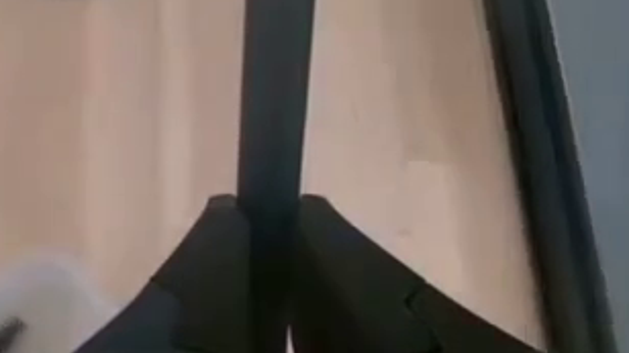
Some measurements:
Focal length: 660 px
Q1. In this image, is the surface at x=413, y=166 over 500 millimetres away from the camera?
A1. No

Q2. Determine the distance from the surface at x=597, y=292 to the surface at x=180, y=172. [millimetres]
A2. About 176 millimetres

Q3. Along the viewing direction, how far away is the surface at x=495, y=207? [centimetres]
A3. About 30.9 centimetres

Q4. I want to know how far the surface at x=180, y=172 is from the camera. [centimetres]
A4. About 27.0 centimetres

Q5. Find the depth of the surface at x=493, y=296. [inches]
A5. About 11.7 inches

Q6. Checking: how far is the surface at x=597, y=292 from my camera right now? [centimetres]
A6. About 29.4 centimetres

